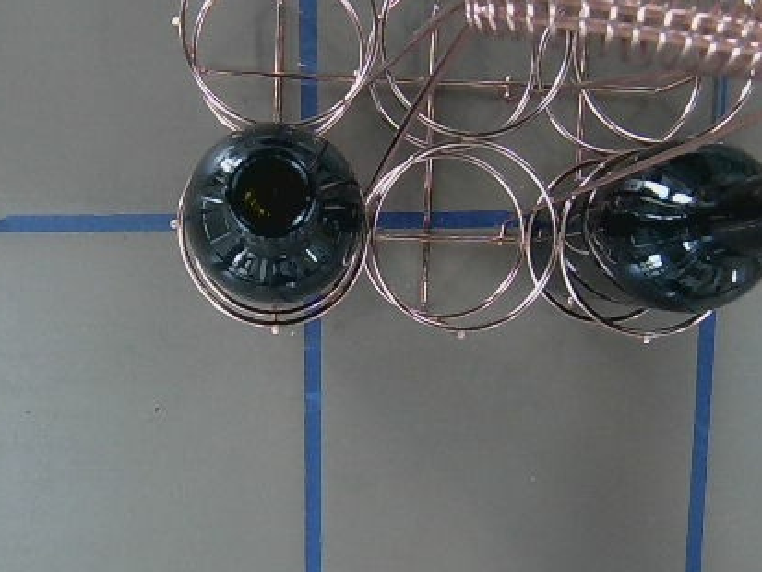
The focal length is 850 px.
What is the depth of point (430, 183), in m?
0.496
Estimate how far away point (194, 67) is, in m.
0.445
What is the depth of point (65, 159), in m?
0.484
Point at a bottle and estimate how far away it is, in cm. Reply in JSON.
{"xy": [270, 207], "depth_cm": 24.2}
